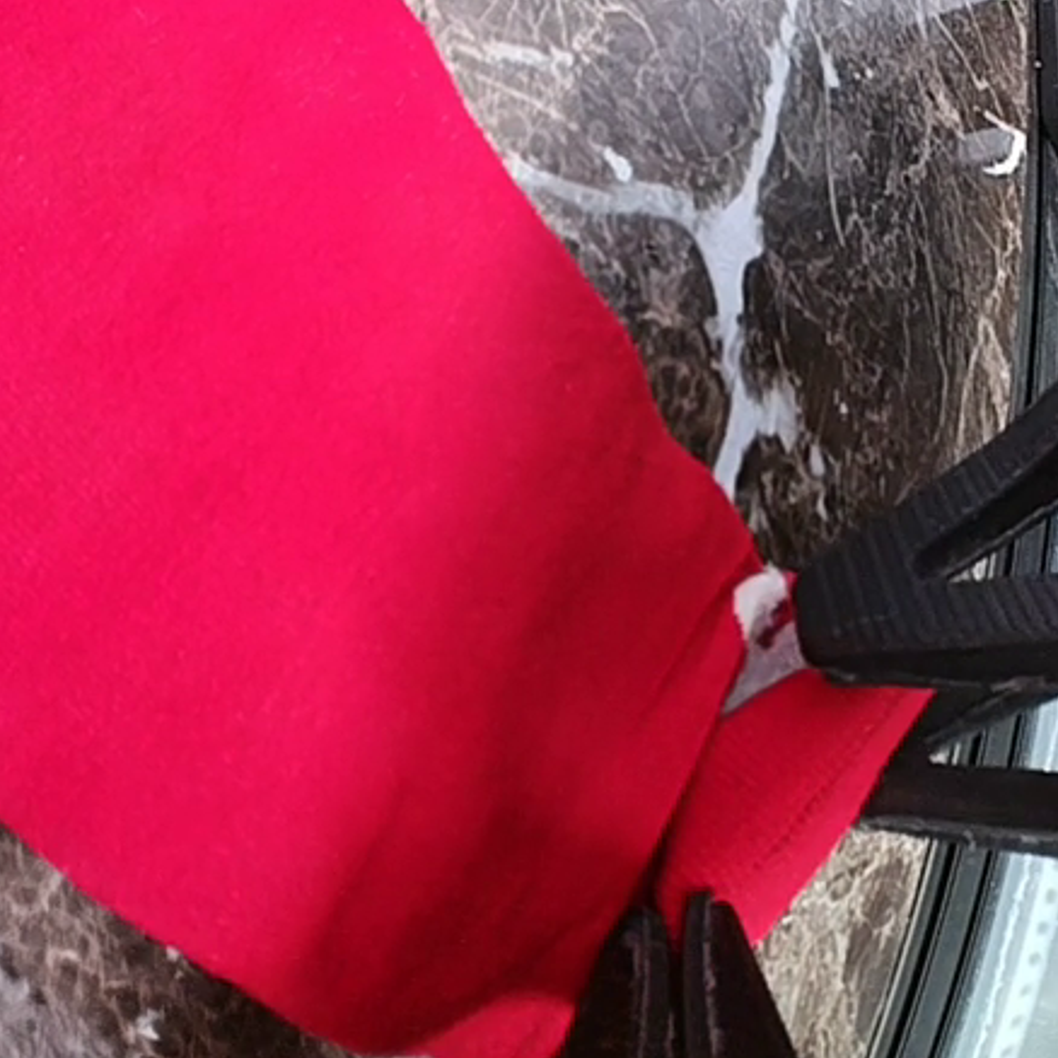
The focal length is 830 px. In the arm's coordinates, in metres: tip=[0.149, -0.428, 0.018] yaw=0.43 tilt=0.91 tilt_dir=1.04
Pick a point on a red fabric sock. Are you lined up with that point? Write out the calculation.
Red fabric sock: at (324, 568)
Going straight down, the gripper lands at: (626, 912)
Gap right in the picture: about -0.038 m
Gap up in the picture: about 0.045 m
Picture right, in the arm's axes = (cos(yaw), sin(yaw)) = (cos(0.43), sin(0.43)) = (0.909, 0.417)
Picture up, in the arm's axes = (-sin(yaw), cos(yaw)) = (-0.417, 0.909)
Move = gap right * picture right + gap up * picture up = -0.038 * (0.909, 0.417) + 0.045 * (-0.417, 0.909) = (-0.053, 0.025) m
New position = tip + move = (0.149, -0.428) + (-0.053, 0.025) = (0.096, -0.403) m
Distance to move = sqrt((-0.053)^2 + 0.025^2) = 0.059 m
Lined up (within 0.02 m)? 0.059 >= 0.02, so no
